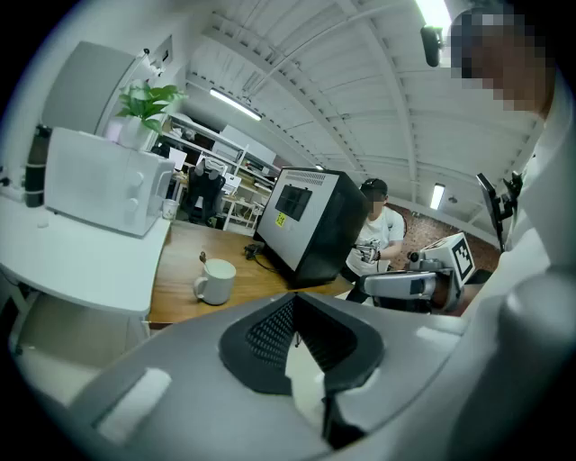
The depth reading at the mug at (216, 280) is 0.28 metres.
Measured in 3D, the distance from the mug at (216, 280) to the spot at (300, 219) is 0.37 metres.
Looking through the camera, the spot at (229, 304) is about 0.33 metres away.
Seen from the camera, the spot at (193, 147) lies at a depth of 2.34 metres.
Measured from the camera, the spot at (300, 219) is 0.55 metres away.
